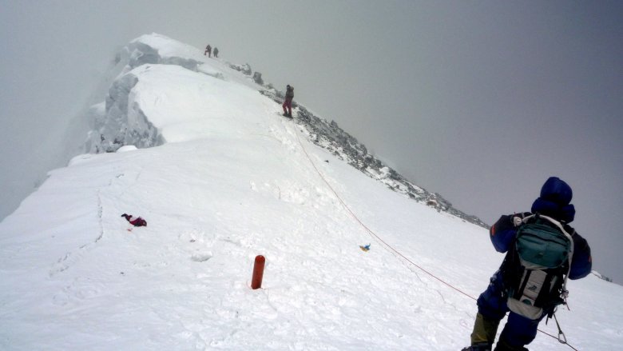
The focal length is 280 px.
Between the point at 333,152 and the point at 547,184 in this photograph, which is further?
the point at 333,152

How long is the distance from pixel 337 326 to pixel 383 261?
3659 mm

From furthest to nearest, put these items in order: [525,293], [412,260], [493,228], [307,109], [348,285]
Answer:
[307,109] > [412,260] > [348,285] > [493,228] > [525,293]

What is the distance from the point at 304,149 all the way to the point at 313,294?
11.7 metres

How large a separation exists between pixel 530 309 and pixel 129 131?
729 inches

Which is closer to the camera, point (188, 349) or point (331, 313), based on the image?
point (188, 349)

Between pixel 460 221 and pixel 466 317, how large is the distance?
15905mm

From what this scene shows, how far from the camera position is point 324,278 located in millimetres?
5867

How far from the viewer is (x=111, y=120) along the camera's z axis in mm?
23266

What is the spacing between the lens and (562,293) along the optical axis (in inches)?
116

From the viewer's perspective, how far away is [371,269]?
23.0 feet

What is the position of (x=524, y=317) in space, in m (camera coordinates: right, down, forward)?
(2.35, 1.56, 3.05)

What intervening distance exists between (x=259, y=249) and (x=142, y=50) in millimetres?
36468

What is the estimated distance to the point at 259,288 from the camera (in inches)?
191

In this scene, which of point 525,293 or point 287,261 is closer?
point 525,293

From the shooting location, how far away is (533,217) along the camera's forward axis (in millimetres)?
3090

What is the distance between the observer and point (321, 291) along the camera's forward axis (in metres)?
5.29

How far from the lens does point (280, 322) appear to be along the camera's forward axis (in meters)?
4.15

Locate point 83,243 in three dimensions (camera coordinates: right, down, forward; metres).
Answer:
(-3.97, 1.18, 4.81)

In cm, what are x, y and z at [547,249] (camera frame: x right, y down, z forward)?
(241, 76, 282)

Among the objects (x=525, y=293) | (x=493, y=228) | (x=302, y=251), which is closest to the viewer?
(x=525, y=293)

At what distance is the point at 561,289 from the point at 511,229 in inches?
29.4

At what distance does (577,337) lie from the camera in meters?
5.91
